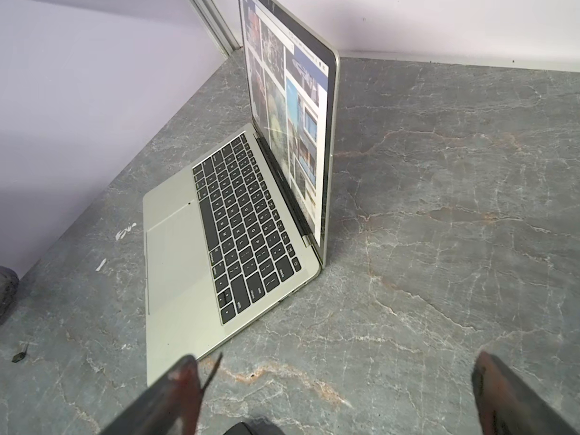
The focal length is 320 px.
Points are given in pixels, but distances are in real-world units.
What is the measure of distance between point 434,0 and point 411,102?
5.19 inches

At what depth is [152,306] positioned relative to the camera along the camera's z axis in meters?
0.437

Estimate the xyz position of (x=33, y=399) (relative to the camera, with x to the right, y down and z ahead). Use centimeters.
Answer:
(-30.8, 20.6, 46.0)

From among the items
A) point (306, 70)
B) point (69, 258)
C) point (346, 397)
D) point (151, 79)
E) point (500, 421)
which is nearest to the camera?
point (500, 421)

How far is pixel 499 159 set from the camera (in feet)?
1.005

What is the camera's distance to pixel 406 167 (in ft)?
1.176

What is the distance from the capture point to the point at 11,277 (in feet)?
2.052

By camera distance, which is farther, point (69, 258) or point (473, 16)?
point (69, 258)

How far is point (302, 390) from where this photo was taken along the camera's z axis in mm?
297

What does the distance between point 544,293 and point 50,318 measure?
628mm

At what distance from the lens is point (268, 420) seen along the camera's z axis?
29.9 centimetres

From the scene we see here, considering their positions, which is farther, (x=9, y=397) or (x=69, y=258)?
(x=69, y=258)

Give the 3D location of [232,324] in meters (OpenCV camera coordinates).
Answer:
(-0.057, 0.104, 0.359)

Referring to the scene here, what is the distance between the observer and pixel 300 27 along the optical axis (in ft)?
0.778

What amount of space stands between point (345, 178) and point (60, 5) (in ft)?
1.901

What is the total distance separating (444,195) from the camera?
12.50 inches

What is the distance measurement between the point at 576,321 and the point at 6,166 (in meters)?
0.809

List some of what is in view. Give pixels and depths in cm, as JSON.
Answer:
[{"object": "laptop", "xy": [242, 223], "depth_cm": 43.4}]
